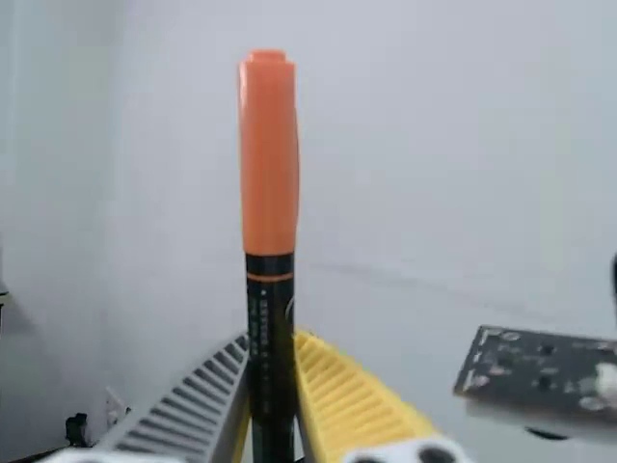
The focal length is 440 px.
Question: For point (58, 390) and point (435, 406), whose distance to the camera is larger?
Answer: point (58, 390)

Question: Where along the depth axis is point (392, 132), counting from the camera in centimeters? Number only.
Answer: 63

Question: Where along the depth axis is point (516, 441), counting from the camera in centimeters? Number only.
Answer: 55

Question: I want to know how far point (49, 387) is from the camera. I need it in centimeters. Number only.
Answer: 137

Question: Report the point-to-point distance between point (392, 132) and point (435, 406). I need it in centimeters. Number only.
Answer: 39

